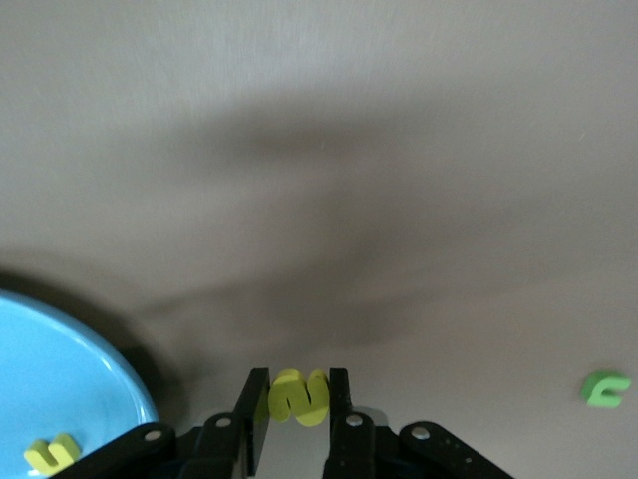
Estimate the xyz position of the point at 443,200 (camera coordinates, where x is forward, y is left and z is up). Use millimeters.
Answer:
(199, -62, 23)

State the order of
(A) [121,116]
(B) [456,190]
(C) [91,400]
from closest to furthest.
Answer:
1. (A) [121,116]
2. (B) [456,190]
3. (C) [91,400]

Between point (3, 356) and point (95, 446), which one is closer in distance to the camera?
point (3, 356)

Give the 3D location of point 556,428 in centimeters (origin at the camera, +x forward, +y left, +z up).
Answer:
(26.5, -16.2, -12.8)

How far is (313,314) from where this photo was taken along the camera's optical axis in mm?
217

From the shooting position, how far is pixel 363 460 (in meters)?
0.092

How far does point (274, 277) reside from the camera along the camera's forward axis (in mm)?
207

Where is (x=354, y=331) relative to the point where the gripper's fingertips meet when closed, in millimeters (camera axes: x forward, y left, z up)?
(59, -29, 12)

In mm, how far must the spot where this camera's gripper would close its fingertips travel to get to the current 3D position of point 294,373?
18

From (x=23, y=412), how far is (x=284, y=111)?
22.3 centimetres

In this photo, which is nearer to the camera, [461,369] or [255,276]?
[255,276]

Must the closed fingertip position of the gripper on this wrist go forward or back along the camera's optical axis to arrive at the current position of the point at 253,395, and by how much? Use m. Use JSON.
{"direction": "back", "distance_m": 0.027}

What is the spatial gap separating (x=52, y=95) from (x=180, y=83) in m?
0.056

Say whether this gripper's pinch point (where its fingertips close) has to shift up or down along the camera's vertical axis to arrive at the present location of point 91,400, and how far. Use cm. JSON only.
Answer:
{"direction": "down", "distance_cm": 2.7}

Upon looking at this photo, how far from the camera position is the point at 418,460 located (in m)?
0.101

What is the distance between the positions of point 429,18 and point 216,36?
9.3 cm

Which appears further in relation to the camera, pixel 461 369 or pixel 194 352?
pixel 461 369

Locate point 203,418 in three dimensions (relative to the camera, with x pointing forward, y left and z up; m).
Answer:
(0.236, 0.073, -0.107)

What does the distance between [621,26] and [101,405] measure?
0.328 metres

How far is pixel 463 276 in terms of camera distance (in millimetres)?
216

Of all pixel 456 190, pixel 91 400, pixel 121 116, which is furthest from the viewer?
pixel 91 400

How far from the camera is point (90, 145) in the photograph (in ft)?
0.576

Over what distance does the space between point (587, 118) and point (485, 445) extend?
0.216 m

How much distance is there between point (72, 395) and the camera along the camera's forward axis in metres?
0.217

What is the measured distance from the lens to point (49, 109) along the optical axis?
0.169m

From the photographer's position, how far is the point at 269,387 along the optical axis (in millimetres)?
157

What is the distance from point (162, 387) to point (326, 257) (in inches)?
4.89
